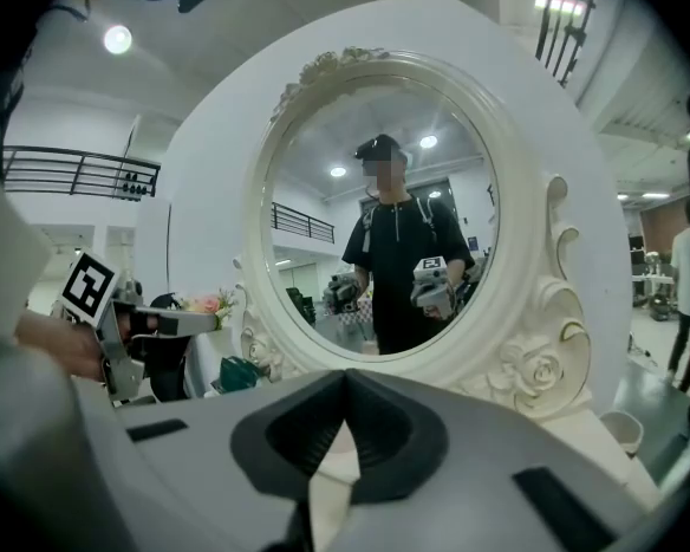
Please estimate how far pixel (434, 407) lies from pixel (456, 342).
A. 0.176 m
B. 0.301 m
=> A
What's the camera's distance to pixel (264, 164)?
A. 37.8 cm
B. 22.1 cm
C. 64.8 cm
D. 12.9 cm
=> A
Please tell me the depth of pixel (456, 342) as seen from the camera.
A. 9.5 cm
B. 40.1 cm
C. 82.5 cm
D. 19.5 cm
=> D
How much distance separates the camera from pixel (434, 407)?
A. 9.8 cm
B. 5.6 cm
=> B
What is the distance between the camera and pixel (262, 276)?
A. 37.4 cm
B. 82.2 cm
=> A
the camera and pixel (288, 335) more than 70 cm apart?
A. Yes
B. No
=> B
